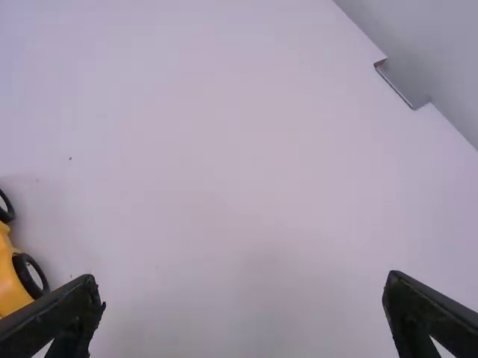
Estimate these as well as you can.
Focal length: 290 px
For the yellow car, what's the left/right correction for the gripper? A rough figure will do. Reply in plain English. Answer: My estimate is 99mm to the left.
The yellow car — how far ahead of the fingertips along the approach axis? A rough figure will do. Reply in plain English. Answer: That'd be 28mm.
